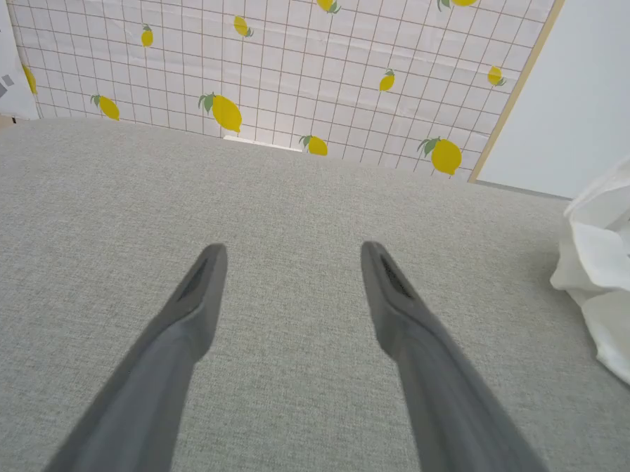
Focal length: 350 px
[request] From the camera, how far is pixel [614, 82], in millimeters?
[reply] 941 millimeters
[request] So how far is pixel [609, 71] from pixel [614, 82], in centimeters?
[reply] 3.6 centimeters
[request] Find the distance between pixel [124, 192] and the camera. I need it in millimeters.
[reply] 280 millimeters
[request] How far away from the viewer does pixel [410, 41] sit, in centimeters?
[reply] 76.6 centimeters
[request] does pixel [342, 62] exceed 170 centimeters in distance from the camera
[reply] no
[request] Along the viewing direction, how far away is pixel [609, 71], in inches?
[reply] 36.4 inches
